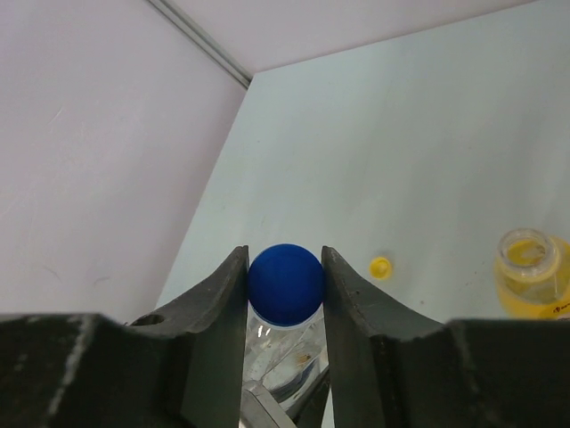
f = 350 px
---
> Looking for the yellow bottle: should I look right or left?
right
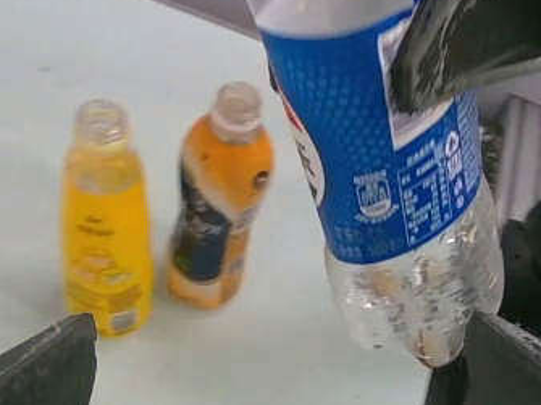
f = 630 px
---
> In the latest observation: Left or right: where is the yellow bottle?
left
